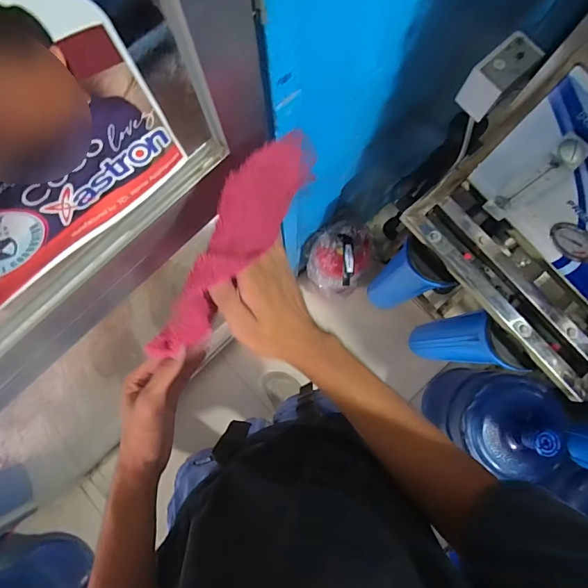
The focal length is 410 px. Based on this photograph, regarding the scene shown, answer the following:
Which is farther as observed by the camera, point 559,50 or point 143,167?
point 559,50

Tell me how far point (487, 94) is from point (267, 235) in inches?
14.12

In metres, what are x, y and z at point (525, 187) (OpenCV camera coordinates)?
(0.295, -0.136, 0.522)

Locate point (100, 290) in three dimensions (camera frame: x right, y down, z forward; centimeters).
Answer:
(-18.6, -0.3, 39.4)

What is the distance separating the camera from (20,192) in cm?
24.5

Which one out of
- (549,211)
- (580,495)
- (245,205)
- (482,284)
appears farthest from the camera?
(580,495)

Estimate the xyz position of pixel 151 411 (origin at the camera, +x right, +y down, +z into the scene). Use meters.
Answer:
(-0.132, 0.108, 0.379)

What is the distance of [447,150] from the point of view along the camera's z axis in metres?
0.708

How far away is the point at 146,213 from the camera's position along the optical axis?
368mm

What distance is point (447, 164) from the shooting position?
712 mm

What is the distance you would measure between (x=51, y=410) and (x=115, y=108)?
1.354 metres

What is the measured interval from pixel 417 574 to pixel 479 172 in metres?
0.560

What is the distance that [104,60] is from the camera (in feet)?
0.721

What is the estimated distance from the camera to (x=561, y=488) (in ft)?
3.202

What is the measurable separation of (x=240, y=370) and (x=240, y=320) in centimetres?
100.4

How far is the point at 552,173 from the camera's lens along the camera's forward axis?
47.1 centimetres

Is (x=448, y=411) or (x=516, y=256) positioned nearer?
(x=516, y=256)

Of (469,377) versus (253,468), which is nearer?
(253,468)

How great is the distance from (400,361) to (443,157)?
762 millimetres

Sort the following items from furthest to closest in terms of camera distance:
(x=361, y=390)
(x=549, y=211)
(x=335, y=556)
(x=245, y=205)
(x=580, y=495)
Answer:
1. (x=580, y=495)
2. (x=549, y=211)
3. (x=361, y=390)
4. (x=245, y=205)
5. (x=335, y=556)

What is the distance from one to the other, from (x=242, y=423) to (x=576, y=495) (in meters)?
0.863

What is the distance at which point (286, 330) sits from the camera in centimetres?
36.9

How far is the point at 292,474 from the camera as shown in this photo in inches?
15.21
